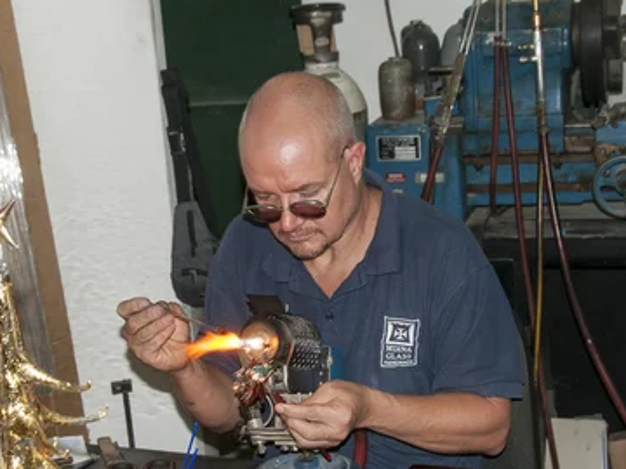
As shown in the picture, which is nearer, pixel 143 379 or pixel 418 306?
pixel 418 306

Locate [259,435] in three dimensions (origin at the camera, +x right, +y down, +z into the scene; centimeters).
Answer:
(-10, 39, 205)

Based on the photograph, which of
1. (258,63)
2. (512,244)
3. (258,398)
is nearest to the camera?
(258,398)

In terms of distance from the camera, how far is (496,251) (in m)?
3.81

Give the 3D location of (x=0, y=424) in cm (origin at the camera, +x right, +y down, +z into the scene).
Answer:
(-36, 22, 120)

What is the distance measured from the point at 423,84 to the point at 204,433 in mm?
1744

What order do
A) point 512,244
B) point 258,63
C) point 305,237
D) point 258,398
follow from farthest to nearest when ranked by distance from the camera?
point 258,63 → point 512,244 → point 305,237 → point 258,398

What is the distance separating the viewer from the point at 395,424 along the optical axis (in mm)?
2249

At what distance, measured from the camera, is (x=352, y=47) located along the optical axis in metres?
5.32

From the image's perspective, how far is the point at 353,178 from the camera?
2.50 m

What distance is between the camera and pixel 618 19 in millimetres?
3806

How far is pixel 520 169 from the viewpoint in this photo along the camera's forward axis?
398cm

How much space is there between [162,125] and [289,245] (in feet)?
4.78

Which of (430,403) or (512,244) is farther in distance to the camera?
(512,244)

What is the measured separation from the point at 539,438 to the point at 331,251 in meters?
0.97

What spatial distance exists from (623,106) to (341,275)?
1842mm

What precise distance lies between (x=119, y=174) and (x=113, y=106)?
244 millimetres

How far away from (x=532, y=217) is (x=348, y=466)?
2.07m

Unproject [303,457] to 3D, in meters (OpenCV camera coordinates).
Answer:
(-0.02, 0.46, 2.17)

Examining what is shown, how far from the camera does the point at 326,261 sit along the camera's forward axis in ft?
8.64

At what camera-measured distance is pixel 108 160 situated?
12.4ft

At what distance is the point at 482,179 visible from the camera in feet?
13.3
